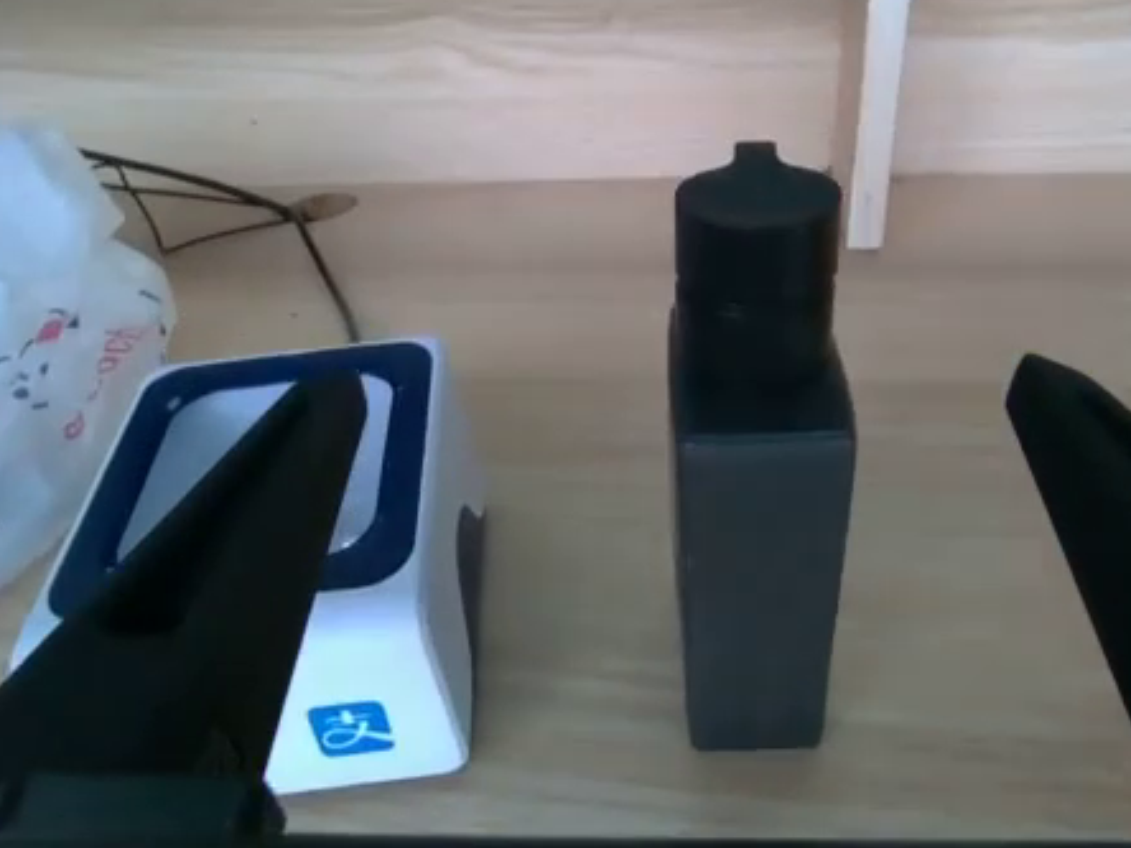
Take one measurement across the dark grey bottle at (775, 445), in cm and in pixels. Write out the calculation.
True size ≈ 3.2 cm
Edges: (673, 449), (854, 442)
Size in pixels = √((854 - 673)² + (449 - 442)²) = 181 px
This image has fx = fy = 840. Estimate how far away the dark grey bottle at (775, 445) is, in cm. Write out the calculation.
Depth = focal length × true size / size in pixels = 840 × 3.2 / 181 = 14.9 cm
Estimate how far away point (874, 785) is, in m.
0.20
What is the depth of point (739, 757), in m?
0.21
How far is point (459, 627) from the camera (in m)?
0.21
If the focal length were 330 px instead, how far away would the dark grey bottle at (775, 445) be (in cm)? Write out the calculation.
Depth = focal length × true size / size in pixels = 330 × 3.2 / 181 = 5.8 cm
